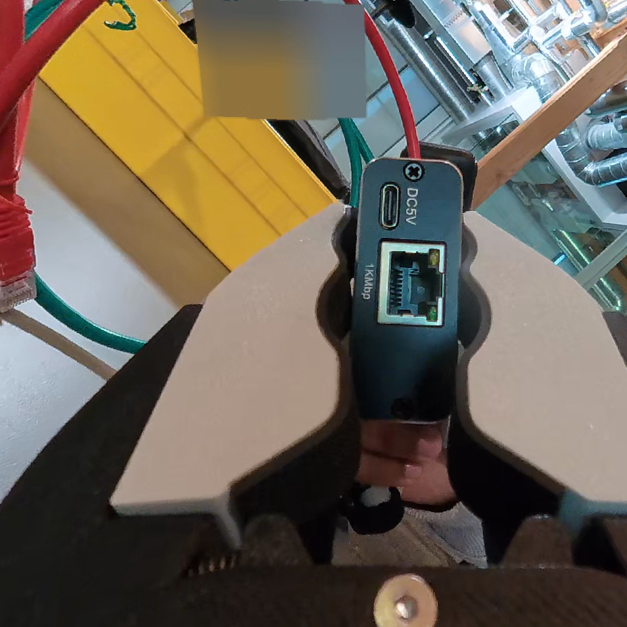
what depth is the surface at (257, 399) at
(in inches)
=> Maybe 3.2 inches.
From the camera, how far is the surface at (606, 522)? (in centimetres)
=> Around 5.9 centimetres.
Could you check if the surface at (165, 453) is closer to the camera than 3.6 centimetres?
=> No
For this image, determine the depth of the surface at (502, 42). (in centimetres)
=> 411.8 centimetres.
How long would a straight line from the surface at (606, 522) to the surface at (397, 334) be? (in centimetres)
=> Roughly 5.4 centimetres.
